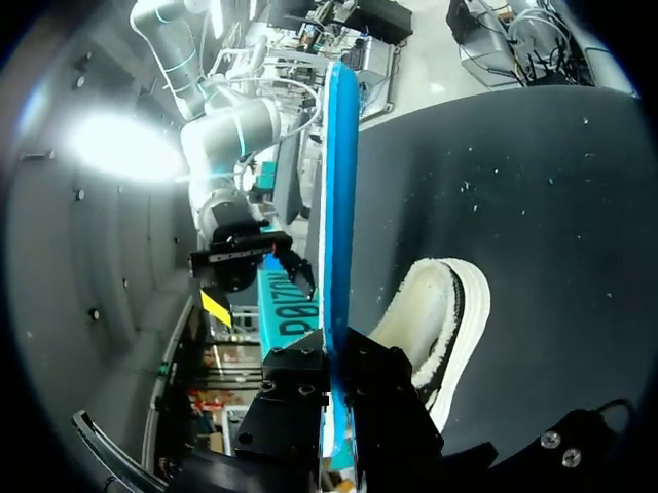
<question>Let me know the depth of the spot at pixel (501, 138). (in metres)</question>
<answer>0.13 m</answer>
<question>Kindly provide the distance between the spot at pixel (236, 336) and the spot at pixel (392, 97). (in metres)</question>
<answer>4.41 m</answer>
<question>Compared to the spot at pixel (482, 341), how much farther from the lens is the spot at pixel (236, 336)? (in metres)</question>
<answer>3.56 m</answer>
<question>Which of the spot at pixel (392, 97) and the spot at pixel (176, 201) is at the front, depth-wise?</question>
<answer>The spot at pixel (392, 97)</answer>
